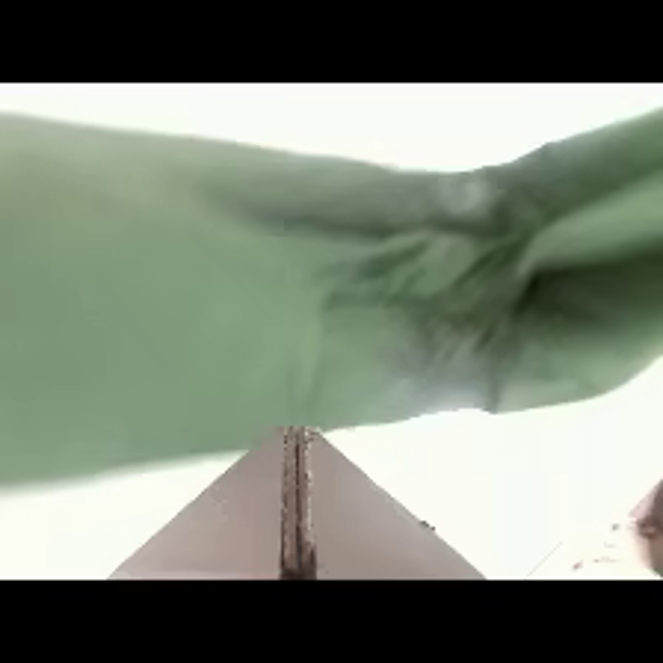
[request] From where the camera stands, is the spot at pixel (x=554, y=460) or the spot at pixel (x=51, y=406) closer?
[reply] the spot at pixel (x=51, y=406)
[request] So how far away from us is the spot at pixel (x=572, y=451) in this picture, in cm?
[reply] approx. 51.6 centimetres
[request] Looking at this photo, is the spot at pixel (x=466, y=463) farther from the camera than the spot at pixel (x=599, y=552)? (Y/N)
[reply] N
